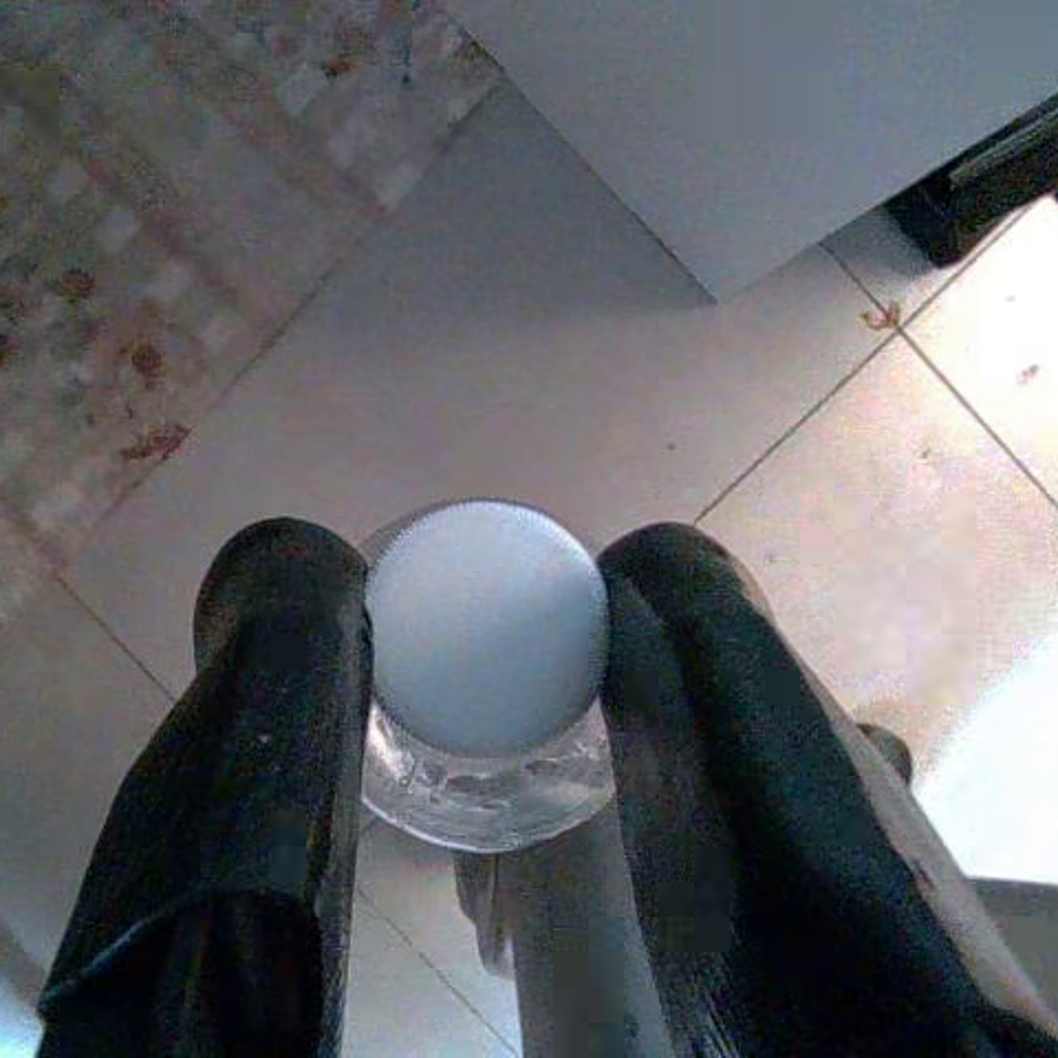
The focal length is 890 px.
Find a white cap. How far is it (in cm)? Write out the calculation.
Position in the image: (490, 664)
Opposite edges: (488, 501), (488, 754)
Size in the image = 754 - 501 = 253 px
Physical size ~ 2.8 cm
Depth = focal length * physical size / size in the image = 890 * 2.8 / 253 = 9.8 cm
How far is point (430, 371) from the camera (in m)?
0.653
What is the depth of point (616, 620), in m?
0.094
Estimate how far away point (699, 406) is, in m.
0.648
